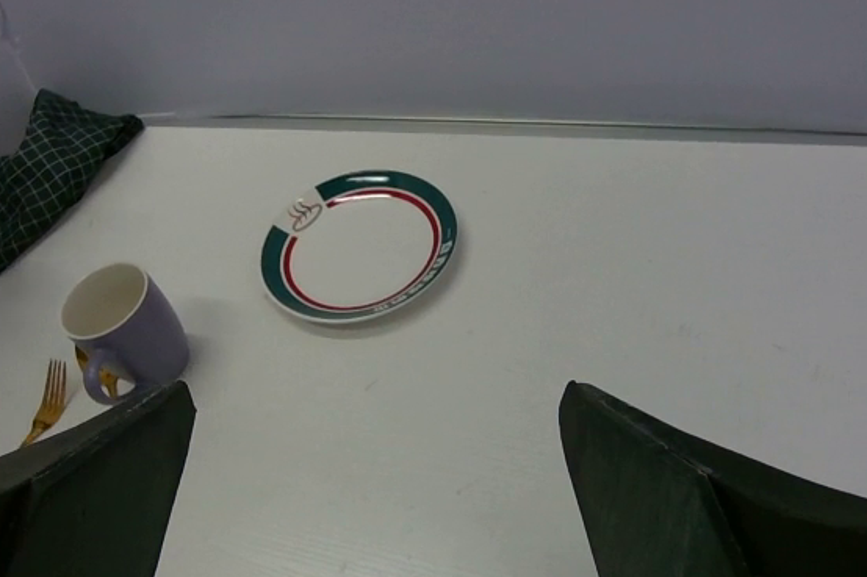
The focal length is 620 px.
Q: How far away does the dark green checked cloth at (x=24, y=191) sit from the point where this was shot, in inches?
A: 30.1 in.
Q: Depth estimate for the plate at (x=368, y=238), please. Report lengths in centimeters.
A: 62.4 cm.
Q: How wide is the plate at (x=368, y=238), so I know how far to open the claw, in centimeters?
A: 19.3 cm.
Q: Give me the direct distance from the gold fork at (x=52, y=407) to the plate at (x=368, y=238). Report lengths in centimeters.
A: 34.3 cm.
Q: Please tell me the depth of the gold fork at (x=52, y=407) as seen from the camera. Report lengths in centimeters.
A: 57.6 cm.
